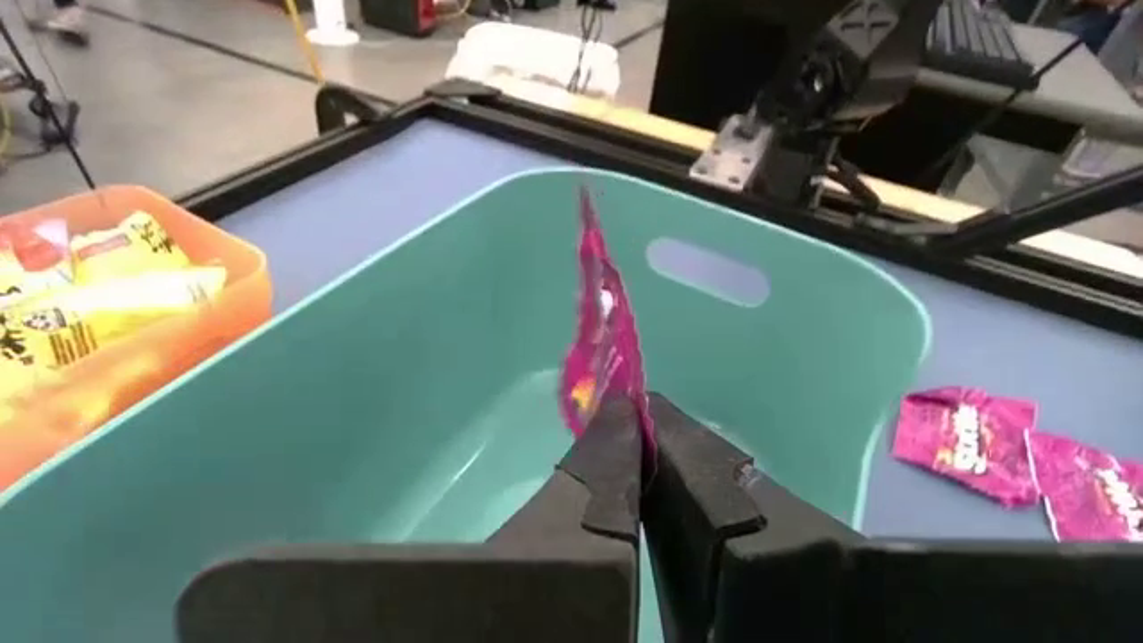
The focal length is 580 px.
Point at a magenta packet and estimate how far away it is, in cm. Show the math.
Position in the image: (961, 427)
Edge pixels: (898, 425), (1028, 456)
Span in pixels = √((1028 - 898)² + (456 - 425)²) = 134 px
Actual span ≈ 7.3 cm
Depth = focal length · actual span / span in pixels = 580 · 7.3 / 134 = 31.6 cm
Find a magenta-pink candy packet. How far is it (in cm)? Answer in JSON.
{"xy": [604, 358], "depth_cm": 10.4}
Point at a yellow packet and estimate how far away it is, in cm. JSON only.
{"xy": [125, 250], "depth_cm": 28.2}
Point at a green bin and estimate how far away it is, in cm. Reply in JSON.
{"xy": [363, 427], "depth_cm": 22.7}
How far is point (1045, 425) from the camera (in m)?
0.358
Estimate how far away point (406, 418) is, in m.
0.251
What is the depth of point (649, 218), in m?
0.276
